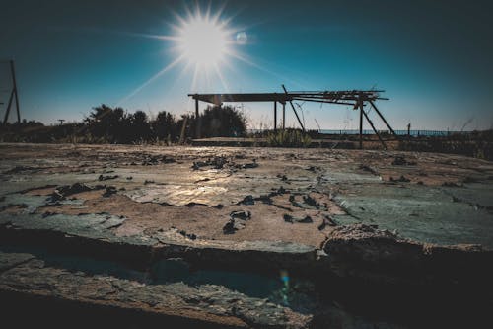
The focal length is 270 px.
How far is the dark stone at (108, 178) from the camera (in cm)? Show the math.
Endpoints: (97, 177), (118, 177)
Physical size ≈ 15.0 cm
Size in pixels = 118 − 97 = 21 px
Distance from the camera = focal length × physical size / size in pixels = 270 × 15.0 / 21 = 192.9 cm
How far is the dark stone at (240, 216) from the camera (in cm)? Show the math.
Endpoints: (229, 215), (251, 216)
Physical size ≈ 8.6 cm
Size in pixels = √((251 − 229)² + (216 − 215)²) = 22 px
Distance from the camera = focal length × physical size / size in pixels = 270 × 8.6 / 22 = 105.5 cm
